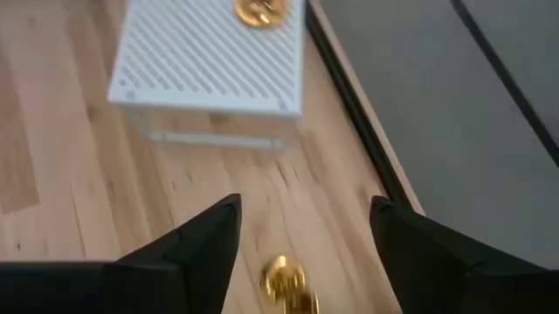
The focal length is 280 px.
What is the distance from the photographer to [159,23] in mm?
342

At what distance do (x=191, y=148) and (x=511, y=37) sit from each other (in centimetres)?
216.5

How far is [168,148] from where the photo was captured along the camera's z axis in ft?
1.45

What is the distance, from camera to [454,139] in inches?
59.58

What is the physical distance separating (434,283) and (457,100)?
1826 mm

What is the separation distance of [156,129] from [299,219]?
0.874 ft

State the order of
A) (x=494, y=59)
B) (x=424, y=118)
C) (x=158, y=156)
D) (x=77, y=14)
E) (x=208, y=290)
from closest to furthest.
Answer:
1. (x=208, y=290)
2. (x=158, y=156)
3. (x=77, y=14)
4. (x=424, y=118)
5. (x=494, y=59)

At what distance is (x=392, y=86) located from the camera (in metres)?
1.56

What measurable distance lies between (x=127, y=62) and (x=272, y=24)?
7.02 inches

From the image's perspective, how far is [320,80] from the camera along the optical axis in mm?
503

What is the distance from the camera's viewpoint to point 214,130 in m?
0.46

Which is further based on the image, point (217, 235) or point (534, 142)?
point (534, 142)

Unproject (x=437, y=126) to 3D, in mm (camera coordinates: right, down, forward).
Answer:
(854, -177, 1523)

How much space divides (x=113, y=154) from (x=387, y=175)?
43.1cm

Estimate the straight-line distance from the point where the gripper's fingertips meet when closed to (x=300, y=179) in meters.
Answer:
0.34

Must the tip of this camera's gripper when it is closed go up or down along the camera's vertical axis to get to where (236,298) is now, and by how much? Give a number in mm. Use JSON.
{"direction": "down", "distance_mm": 181}

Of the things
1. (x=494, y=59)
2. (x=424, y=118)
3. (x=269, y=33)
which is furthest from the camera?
(x=494, y=59)

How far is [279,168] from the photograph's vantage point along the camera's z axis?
1.489 feet

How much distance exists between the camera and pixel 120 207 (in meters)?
0.41

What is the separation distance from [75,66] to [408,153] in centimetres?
142.5

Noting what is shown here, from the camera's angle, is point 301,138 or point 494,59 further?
point 494,59

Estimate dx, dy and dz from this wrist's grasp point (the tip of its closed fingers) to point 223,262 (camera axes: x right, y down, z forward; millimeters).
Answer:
(-27, 12, -26)

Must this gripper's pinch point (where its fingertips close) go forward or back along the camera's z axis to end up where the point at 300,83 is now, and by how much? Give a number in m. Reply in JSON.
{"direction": "forward", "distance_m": 0.229}

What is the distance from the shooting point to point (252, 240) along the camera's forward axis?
42.2cm

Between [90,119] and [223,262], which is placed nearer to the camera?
[223,262]

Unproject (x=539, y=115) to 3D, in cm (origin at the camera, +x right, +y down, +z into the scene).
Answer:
(149.1, -24.7, 160.8)

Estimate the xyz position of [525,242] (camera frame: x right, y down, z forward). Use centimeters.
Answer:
(123.2, 41.9, 140.4)
